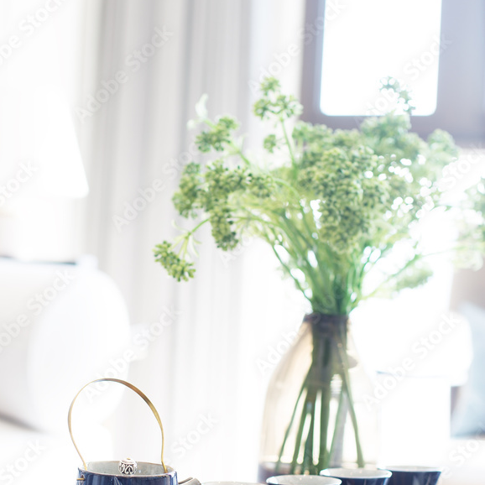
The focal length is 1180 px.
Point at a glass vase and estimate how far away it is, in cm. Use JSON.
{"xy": [320, 404], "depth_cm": 126.1}
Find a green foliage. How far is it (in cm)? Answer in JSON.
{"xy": [316, 196], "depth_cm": 120.6}
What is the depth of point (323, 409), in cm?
126.0
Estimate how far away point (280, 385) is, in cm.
128.8
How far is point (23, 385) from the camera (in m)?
1.553
